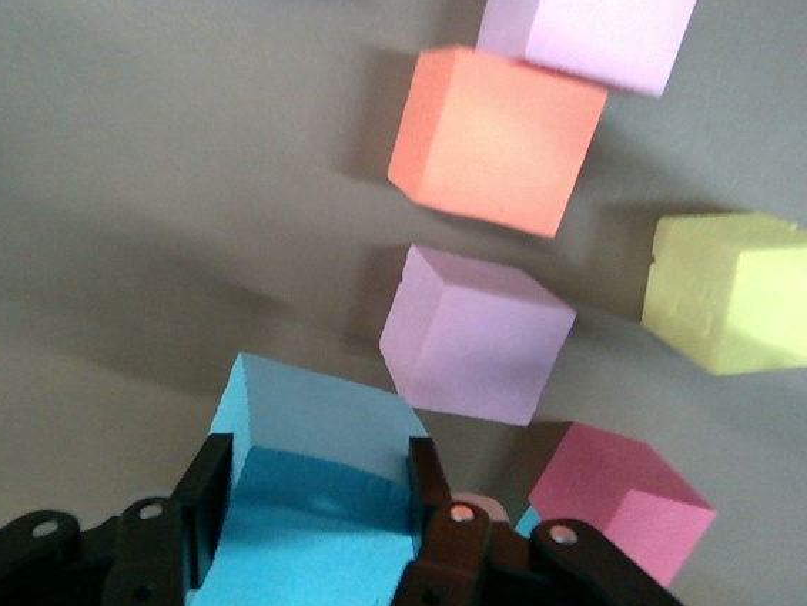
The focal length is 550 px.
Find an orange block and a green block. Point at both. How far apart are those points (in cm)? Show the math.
Orange block: at (495, 133), depth: about 20.9 cm
Green block: at (726, 293), depth: about 25.2 cm
Offset in the image plane: about 13.3 cm
Depth offset = 25.2 - 20.9 = 4.3 cm
Straight-line distance = sqrt(offset in the image plane^2 + depth offset^2) = sqrt(13.3^2 + 4.3^2) = 14.0 cm
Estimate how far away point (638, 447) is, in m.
0.34
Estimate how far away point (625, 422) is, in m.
0.34
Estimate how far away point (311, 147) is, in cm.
26.2
